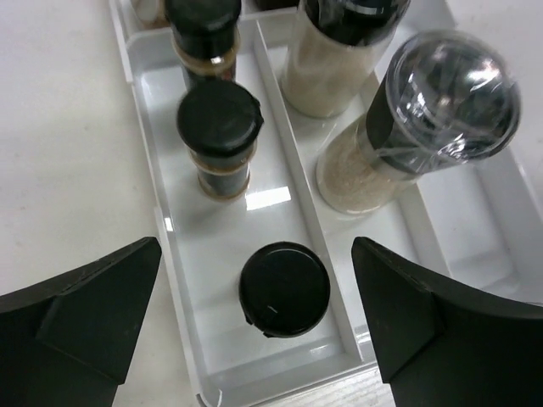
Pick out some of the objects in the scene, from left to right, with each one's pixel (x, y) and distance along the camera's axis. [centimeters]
1. black lid spice jar: [206, 38]; 17.1 cm
2. black lid spice jar: [220, 123]; 15.6 cm
3. black lid spice jar: [284, 288]; 14.2 cm
4. black lid spice jar: [334, 46]; 19.4 cm
5. black lid spice jar: [445, 99]; 14.0 cm
6. white plastic tray: [482, 226]; 27.6 cm

